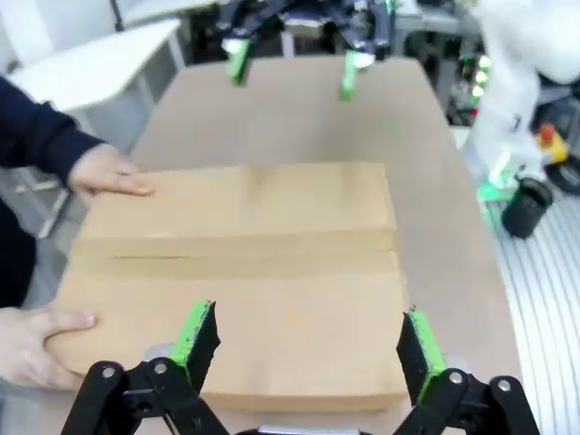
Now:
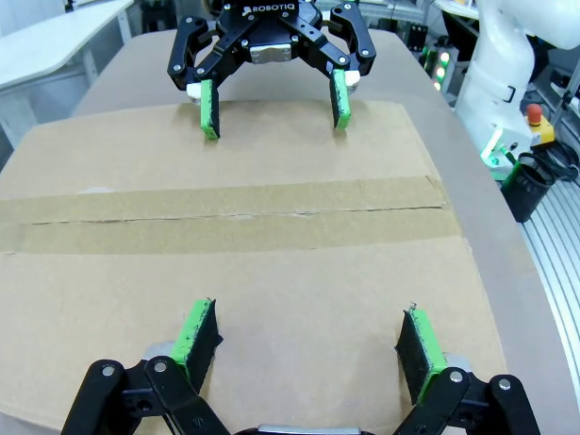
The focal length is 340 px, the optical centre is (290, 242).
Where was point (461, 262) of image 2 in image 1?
[407, 292]
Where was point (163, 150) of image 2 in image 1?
[218, 205]
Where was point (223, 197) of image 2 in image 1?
[258, 243]
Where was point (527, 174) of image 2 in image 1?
[528, 194]
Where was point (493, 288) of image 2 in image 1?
[461, 304]
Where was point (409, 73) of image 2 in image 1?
[424, 106]
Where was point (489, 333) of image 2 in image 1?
hidden
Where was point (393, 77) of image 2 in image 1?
[408, 113]
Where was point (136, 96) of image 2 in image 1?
[192, 136]
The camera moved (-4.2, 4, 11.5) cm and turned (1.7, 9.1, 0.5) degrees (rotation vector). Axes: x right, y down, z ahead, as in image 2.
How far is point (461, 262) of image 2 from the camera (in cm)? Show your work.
Match in image 1: (407, 292)
Lens distortion: too large to triangulate
Depth by eye ≈ 17.9 cm
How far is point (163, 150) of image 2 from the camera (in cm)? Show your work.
Match in image 1: (218, 205)
Lens distortion: too large to triangulate
Depth by eye ≈ 23.7 cm
